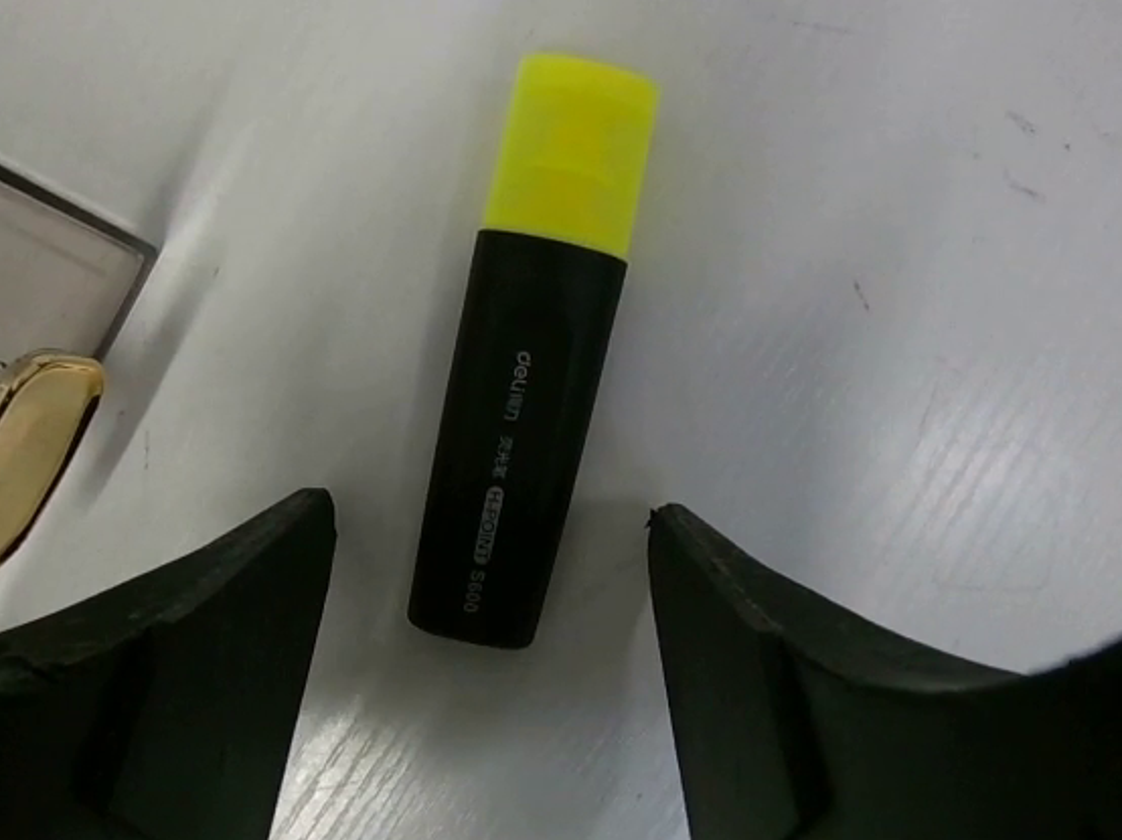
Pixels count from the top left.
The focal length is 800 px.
<question>How far does the yellow highlighter seen at <547, 272> extend at its longest?
1: 104 mm
2: 208 mm</question>
<answer>1</answer>
<question>At what distance from the camera does the yellow highlighter seen at <547, 272> appear?
1: 137 mm
2: 80 mm
3: 47 mm
4: 234 mm</question>
<answer>1</answer>
<question>What is the distance between the camera and the translucent yellow cap seen at <580, 126>?
1: 243 mm
2: 78 mm
3: 138 mm
4: 44 mm</question>
<answer>3</answer>
